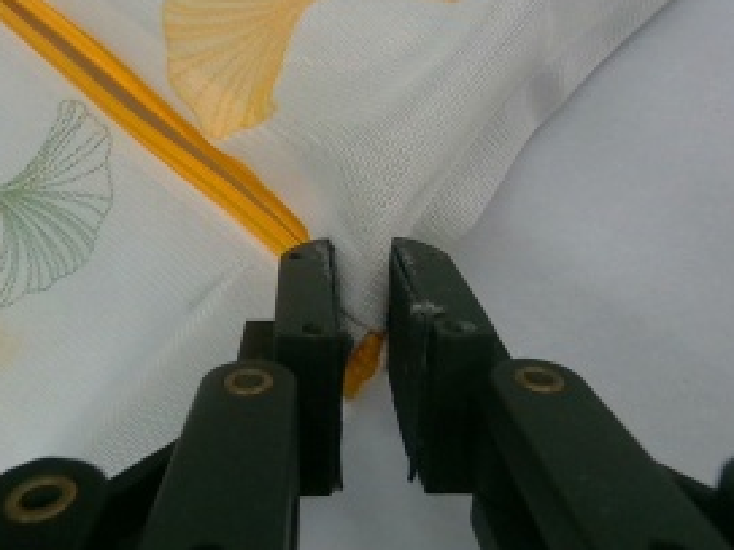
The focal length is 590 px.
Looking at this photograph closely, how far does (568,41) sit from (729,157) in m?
0.04

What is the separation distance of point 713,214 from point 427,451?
3.34 inches

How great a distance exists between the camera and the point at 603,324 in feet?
0.40

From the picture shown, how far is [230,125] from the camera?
0.511 feet

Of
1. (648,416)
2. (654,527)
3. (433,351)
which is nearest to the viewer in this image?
(654,527)

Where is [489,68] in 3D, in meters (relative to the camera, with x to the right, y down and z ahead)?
(0.026, -0.045, 0.129)

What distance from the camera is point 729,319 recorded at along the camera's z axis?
0.385 ft

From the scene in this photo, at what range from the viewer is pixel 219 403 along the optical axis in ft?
0.22

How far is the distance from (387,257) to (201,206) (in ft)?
0.22

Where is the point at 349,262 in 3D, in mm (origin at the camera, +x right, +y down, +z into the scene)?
(-4, -2, 113)

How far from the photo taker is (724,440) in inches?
4.39

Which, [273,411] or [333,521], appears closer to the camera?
[273,411]

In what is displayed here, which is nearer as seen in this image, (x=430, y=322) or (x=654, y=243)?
(x=430, y=322)

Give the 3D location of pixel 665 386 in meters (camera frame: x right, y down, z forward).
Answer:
(0.056, 0.021, 0.115)

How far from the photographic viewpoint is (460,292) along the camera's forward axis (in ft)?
0.29

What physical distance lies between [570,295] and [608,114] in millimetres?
39

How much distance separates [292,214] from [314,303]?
5.9cm

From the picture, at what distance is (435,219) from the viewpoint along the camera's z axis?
0.12 metres

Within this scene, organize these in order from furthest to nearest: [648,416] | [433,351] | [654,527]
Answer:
1. [648,416]
2. [433,351]
3. [654,527]

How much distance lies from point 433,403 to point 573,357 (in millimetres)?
54

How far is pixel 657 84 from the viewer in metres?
0.14

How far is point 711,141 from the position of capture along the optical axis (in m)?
0.13

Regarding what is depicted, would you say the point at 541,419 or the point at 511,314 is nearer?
the point at 541,419
